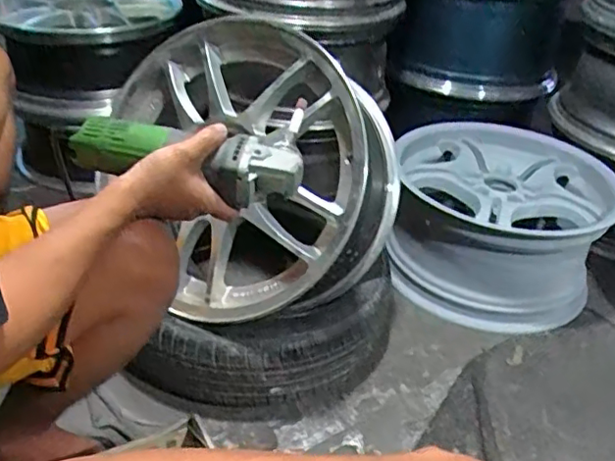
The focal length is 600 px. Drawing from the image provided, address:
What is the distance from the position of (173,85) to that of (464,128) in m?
0.74

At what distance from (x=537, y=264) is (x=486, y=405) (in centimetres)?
28.4

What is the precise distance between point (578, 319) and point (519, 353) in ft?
0.60

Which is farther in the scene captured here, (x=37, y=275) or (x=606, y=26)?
(x=606, y=26)

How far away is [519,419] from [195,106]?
77.6 cm

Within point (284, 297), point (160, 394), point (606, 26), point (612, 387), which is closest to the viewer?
point (284, 297)

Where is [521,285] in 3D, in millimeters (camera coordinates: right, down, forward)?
(402, 104, 1135)

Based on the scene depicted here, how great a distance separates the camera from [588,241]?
44.26 inches

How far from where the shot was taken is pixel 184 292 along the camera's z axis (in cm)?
94.8

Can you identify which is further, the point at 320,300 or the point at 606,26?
the point at 606,26

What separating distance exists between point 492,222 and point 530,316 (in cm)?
20.6

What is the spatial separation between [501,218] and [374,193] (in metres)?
0.32

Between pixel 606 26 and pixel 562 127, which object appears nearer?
pixel 606 26

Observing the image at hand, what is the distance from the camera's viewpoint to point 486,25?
1.50 meters

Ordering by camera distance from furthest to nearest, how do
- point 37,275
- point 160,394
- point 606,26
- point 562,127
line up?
point 562,127, point 606,26, point 160,394, point 37,275

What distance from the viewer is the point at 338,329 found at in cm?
93.5

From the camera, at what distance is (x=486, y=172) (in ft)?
4.26

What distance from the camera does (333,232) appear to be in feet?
2.80

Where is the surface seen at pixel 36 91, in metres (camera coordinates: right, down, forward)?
(-0.607, -0.311, 1.330)

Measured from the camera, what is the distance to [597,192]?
4.251ft

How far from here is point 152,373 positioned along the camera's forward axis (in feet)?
3.08

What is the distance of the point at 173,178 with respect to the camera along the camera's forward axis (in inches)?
23.69

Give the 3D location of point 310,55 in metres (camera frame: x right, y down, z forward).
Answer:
(0.004, -0.250, 0.855)
